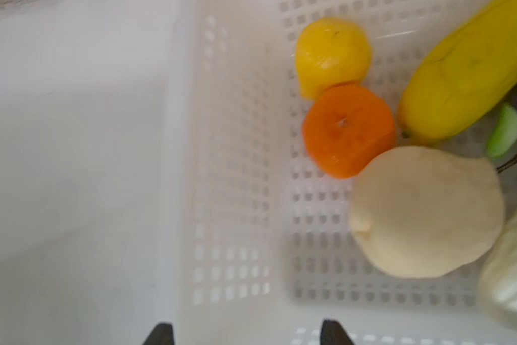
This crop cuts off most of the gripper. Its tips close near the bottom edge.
Moving forward 5.6 centimeters along where it's aimed, does the hand stay short of the beige pear at (426, 210)?
Answer: Yes.
Identify whether the beige pear at (426, 210) is left or right of the gripper in the image.
Answer: Right.
